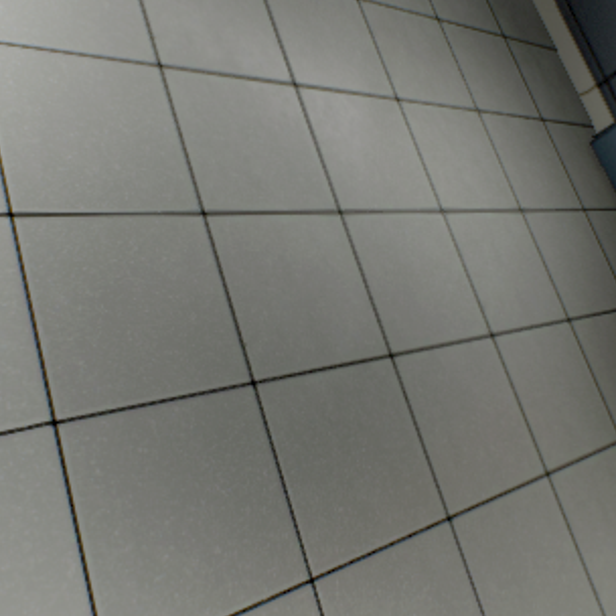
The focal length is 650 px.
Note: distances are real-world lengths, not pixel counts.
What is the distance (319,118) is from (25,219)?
110 centimetres

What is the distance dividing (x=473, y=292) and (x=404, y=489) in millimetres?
827

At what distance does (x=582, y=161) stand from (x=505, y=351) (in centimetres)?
144

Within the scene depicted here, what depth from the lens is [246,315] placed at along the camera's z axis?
1768 millimetres

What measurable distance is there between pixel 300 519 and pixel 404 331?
715mm

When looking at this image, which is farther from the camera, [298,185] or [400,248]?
[400,248]

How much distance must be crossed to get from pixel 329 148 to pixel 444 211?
1.72 ft

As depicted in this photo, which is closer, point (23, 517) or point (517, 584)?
point (23, 517)

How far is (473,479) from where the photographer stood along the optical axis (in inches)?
78.0

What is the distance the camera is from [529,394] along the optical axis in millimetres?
2283

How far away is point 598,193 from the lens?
10.4 feet

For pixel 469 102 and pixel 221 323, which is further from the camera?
pixel 469 102

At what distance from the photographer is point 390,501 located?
1785mm

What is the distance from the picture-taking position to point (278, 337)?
1.80m

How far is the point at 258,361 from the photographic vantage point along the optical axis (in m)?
1.73

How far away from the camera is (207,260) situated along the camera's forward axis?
177cm

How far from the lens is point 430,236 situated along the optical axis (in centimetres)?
233

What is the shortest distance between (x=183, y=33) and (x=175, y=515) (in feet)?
4.79

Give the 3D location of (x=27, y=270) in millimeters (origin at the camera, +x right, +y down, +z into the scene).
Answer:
(-639, -87, 1496)

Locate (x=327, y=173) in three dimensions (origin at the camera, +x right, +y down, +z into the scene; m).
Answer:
(0.07, -0.45, 2.16)

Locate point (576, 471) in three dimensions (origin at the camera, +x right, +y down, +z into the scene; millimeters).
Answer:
(943, 570, 2258)

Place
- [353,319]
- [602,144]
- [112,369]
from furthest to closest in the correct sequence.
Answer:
[602,144] → [353,319] → [112,369]

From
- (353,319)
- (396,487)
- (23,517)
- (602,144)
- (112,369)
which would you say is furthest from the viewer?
(602,144)
